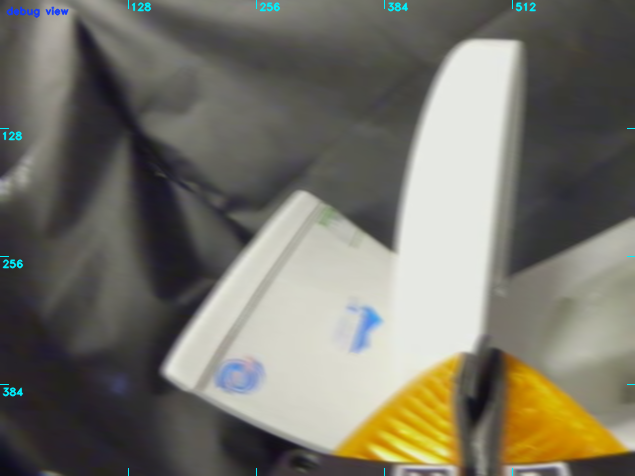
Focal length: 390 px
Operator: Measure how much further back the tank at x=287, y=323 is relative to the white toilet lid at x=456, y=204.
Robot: Around 29.3 centimeters, I think.
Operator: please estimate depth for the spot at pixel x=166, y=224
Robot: Roughly 71.5 centimeters from the viewpoint.
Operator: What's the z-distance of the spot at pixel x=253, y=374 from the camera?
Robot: Approximately 37.4 centimeters.
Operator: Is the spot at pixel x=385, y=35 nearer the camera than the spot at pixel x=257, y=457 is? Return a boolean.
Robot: False
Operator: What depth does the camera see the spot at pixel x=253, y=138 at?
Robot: The camera is 75.4 centimeters from the spot at pixel x=253, y=138.
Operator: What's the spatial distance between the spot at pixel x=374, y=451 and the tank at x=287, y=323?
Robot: About 34.1 centimeters, straight-line.
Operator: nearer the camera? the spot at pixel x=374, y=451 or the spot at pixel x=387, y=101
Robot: The spot at pixel x=374, y=451 is in front.
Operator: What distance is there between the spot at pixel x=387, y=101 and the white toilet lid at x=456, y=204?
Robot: That's roughly 57.1 centimeters.
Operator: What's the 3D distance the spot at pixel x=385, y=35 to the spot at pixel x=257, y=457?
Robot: ~78.0 centimeters
